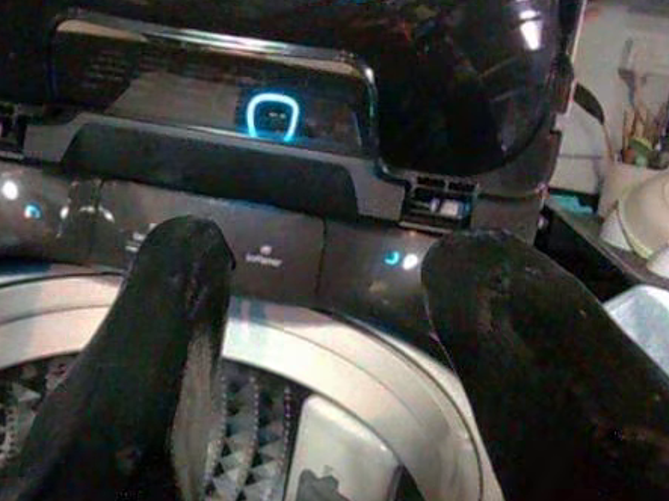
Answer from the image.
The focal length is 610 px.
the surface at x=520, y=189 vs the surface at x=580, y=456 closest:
surface at x=580, y=456
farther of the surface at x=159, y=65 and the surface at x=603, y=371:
surface at x=159, y=65
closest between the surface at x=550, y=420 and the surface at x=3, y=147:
surface at x=550, y=420
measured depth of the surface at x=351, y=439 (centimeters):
52
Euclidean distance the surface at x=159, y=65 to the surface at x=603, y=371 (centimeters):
41
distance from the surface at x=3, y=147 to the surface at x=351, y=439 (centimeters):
36
